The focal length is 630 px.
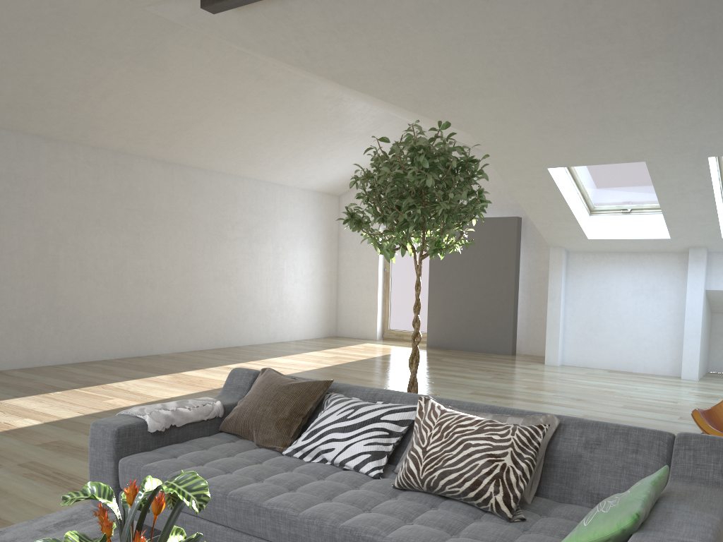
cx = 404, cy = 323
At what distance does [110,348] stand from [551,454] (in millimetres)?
7493

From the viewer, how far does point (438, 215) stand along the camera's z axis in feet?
9.69

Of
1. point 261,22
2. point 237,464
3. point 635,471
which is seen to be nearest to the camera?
point 635,471

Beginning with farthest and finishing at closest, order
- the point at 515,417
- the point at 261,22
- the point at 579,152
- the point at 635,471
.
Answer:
the point at 579,152, the point at 261,22, the point at 515,417, the point at 635,471

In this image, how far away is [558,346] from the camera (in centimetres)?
905

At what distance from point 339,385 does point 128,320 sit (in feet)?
21.4

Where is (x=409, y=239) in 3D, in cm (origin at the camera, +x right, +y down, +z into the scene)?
(2, -46, 344)

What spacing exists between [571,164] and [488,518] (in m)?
5.47

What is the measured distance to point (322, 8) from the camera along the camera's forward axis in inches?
211

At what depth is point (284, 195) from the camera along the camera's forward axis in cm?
1104

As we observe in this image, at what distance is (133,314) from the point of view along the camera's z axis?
8.68 meters

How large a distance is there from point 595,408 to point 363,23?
4131 millimetres

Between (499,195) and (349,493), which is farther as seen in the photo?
(499,195)

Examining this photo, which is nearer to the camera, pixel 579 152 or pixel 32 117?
pixel 579 152

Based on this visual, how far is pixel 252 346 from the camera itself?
406 inches

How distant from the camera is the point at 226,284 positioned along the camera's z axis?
33.0ft

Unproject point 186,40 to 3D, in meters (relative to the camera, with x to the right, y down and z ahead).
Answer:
(-2.29, -2.96, 6.56)

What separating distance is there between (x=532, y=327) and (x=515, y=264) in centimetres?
108

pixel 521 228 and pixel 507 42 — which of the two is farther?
pixel 521 228

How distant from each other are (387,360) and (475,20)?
16.8 ft

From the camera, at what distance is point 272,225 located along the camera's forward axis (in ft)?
35.5

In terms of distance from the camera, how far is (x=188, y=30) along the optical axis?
6427 millimetres

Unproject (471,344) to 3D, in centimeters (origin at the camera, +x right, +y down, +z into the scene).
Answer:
(113, 37, 1057)
